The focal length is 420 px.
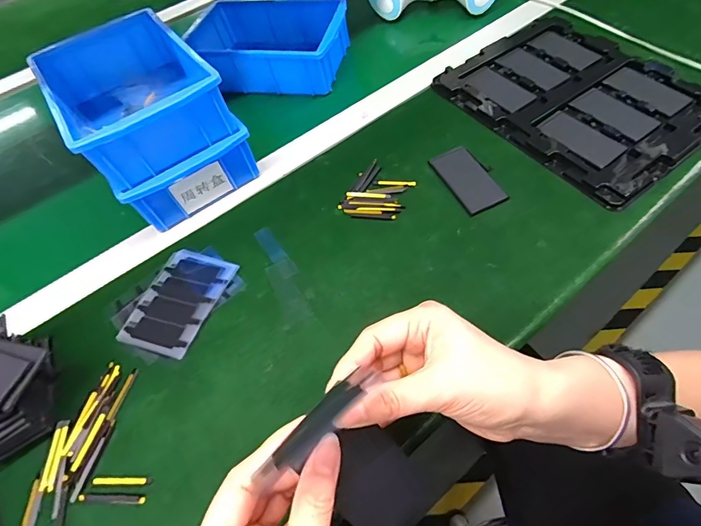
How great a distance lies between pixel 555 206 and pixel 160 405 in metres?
0.389

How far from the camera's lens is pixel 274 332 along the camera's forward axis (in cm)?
37.8

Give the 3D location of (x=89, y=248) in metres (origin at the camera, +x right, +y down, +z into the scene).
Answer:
(-0.404, -0.026, 0.705)

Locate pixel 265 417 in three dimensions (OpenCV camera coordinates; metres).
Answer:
(-0.063, 0.117, 0.341)

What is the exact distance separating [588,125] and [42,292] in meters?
0.598

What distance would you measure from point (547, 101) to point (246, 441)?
1.564 feet

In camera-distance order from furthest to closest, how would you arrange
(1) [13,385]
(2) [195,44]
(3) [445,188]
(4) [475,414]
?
1. (2) [195,44]
2. (3) [445,188]
3. (1) [13,385]
4. (4) [475,414]

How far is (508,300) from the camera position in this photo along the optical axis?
1.159 feet

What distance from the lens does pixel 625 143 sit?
0.419m

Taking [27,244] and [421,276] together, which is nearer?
[421,276]

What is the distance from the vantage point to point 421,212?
418mm

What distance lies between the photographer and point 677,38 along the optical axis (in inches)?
27.90

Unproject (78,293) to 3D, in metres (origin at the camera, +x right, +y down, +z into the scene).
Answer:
(-0.258, 0.027, 0.435)

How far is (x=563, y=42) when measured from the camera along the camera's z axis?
1.857ft

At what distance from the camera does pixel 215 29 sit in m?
0.615

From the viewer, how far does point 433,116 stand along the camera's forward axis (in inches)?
19.55

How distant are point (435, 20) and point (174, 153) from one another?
50.2cm

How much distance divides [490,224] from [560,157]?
11.4cm

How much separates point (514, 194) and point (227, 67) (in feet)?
1.316

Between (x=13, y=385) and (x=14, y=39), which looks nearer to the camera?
(x=13, y=385)

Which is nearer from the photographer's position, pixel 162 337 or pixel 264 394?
pixel 264 394

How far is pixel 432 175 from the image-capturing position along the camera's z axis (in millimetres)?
442

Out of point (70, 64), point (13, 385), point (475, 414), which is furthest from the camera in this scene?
point (70, 64)
